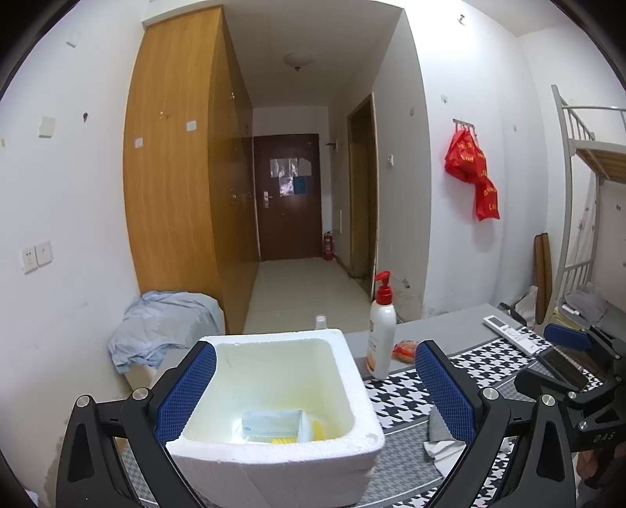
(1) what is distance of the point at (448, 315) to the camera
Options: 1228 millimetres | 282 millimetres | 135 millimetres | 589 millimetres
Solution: 589 millimetres
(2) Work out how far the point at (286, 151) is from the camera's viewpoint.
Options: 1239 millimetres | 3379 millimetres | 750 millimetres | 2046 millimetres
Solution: 3379 millimetres
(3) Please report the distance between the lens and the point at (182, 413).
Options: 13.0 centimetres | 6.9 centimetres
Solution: 6.9 centimetres
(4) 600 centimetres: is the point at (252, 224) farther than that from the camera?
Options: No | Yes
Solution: No
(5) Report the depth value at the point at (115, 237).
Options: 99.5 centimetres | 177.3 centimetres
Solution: 99.5 centimetres
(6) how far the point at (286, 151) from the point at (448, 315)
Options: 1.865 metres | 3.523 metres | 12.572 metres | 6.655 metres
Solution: 3.523 metres
